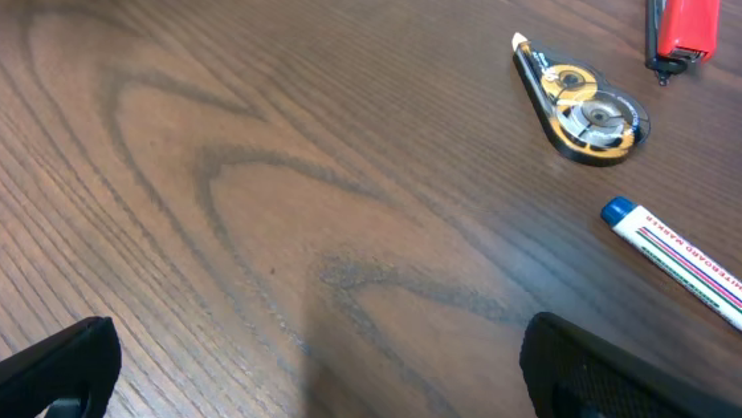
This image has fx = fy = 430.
From the tips of the fingers, how far forward along the approach axis is the blue-capped marker? Give it in centimetres. -> Still 7.8 cm.
I need to line up with the blue-capped marker. How far sideways? Give it in centimetres. -> Roughly 15.9 cm to the right for the blue-capped marker.
